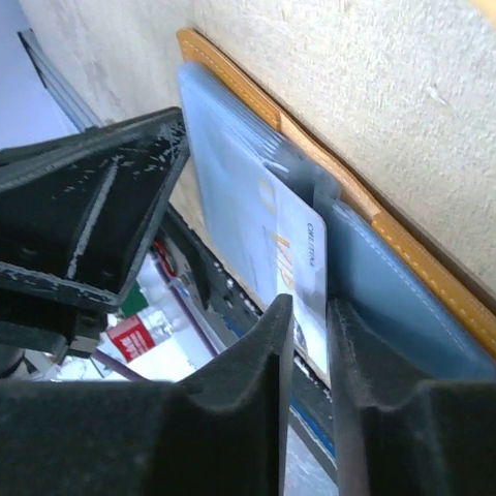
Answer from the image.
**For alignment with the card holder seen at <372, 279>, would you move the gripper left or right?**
The card holder seen at <372, 279>? right.

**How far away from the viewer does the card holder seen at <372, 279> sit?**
Somewhere near 4.7 inches.

